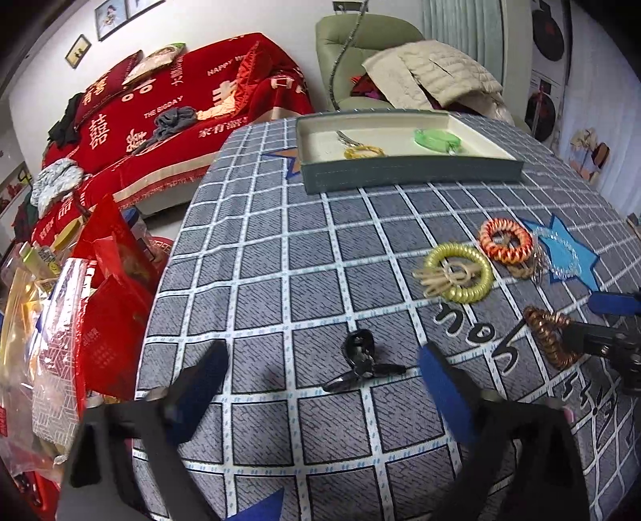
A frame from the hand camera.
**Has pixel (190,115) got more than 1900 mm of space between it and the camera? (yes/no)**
No

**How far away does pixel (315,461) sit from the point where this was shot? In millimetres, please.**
97 mm

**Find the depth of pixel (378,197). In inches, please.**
9.1 in

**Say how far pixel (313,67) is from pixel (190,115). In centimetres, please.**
87.5 cm

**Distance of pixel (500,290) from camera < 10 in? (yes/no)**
Yes

